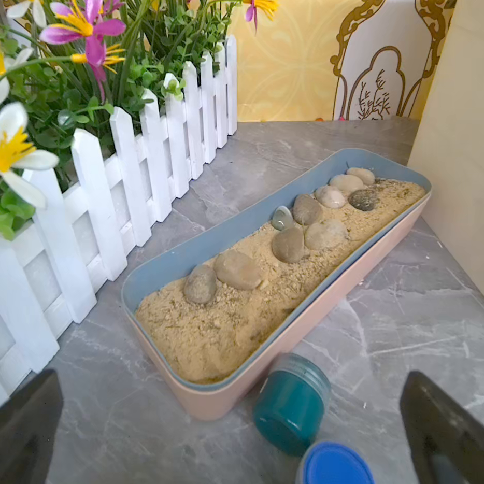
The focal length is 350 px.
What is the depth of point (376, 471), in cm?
17.9
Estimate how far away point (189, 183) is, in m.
0.384
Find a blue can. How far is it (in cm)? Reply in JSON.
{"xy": [335, 482], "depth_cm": 14.8}
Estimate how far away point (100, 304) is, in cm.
25.8
